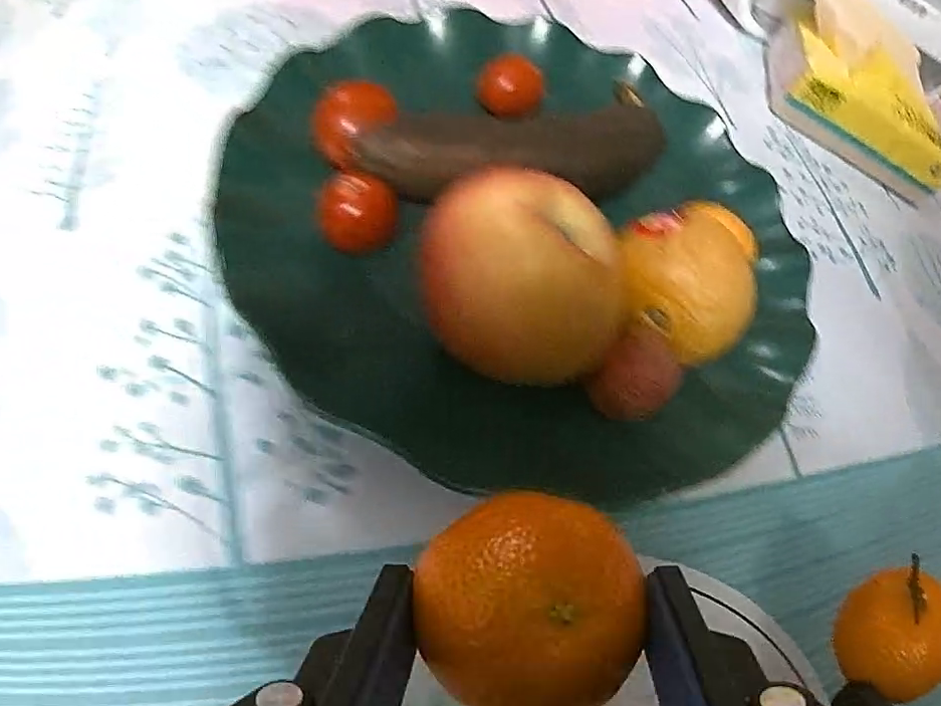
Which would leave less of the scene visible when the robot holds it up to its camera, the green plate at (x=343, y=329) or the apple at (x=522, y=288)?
the green plate
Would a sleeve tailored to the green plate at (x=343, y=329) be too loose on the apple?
yes
